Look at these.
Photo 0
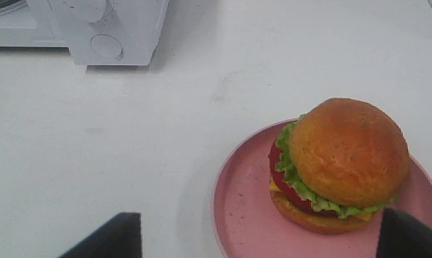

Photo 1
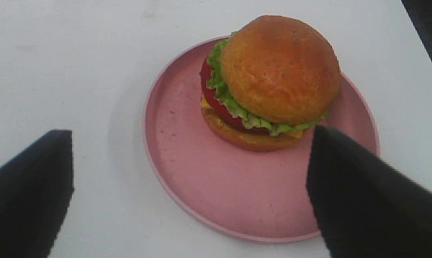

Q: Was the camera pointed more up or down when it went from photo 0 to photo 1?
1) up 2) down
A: 2
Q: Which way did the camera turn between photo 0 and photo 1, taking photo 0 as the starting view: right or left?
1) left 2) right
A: 2
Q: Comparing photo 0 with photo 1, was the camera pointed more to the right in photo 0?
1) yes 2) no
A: 2
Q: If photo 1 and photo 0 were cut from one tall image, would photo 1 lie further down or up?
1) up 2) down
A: 2
